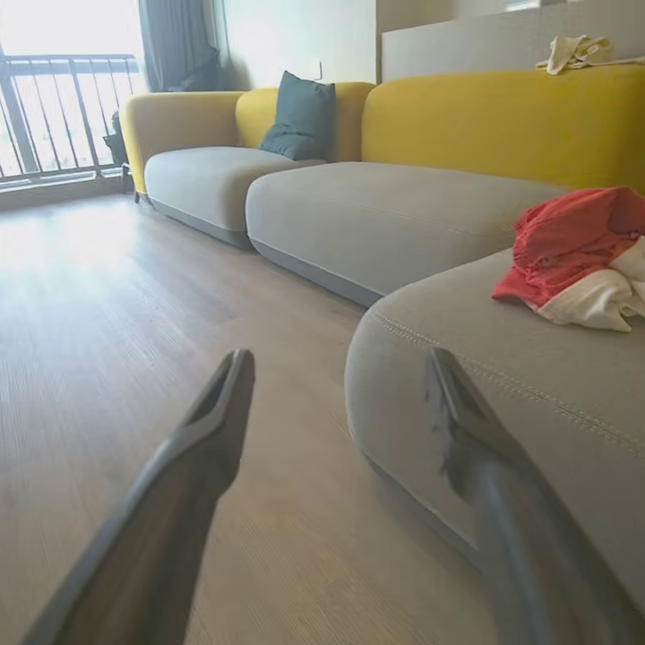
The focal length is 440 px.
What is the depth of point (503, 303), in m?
0.55
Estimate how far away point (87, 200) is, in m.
3.03
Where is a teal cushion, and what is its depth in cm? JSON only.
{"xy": [296, 137], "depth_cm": 197.0}
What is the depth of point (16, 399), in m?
1.01
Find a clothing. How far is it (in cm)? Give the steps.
Pixel: (591, 276)
Opposite edges: (570, 192), (600, 328)
Apparent size = sqrt((600 - 570)^2 + (328 - 192)^2) = 139 px
Physical size: about 15.7 cm
Distance from the camera = focal length * physical size / apparent size = 440 * 15.7 / 139 = 49.7 cm
